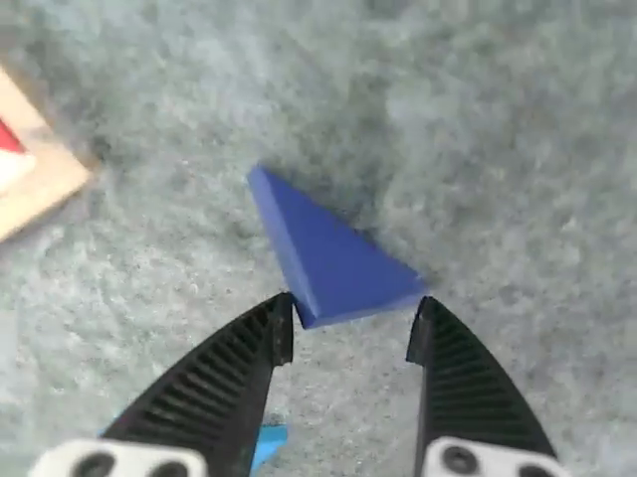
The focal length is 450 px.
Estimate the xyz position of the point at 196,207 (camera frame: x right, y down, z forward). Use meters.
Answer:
(-0.034, -0.008, 0.133)

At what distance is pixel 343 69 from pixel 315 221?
40 mm

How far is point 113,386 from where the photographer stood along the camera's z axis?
0.531 ft

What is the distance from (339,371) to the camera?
15.1 cm

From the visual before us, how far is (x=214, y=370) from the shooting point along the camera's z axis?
0.317ft

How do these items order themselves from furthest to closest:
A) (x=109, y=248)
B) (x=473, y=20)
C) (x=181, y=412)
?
(x=109, y=248) > (x=473, y=20) > (x=181, y=412)

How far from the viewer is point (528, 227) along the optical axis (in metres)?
0.127

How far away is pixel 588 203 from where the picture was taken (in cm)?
12.3

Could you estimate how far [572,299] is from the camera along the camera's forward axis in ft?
0.443

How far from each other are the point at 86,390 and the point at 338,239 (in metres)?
0.111

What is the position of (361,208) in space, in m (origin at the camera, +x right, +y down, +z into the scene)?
(0.014, -0.007, 0.129)

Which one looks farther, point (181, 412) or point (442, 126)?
point (442, 126)

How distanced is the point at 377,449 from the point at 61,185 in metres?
0.135

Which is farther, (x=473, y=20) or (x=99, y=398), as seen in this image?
(x=99, y=398)

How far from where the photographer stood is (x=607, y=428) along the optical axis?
15.2 centimetres

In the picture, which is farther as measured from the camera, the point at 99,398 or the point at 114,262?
the point at 99,398

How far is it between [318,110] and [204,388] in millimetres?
74

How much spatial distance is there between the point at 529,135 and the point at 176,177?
0.096 metres

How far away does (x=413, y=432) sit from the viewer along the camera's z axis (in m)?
0.158

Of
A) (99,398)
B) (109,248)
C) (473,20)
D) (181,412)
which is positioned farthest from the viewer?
(99,398)

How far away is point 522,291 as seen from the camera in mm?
135

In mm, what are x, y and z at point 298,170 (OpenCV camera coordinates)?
(-4, -18, 127)
